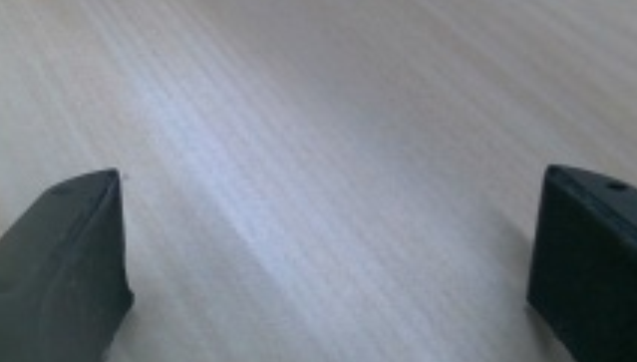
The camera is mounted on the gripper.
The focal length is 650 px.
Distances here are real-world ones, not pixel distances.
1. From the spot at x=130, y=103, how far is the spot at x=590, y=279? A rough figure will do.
4 in
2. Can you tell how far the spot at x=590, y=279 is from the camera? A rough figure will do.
3 in
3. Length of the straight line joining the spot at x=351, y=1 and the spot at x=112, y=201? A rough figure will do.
3 in
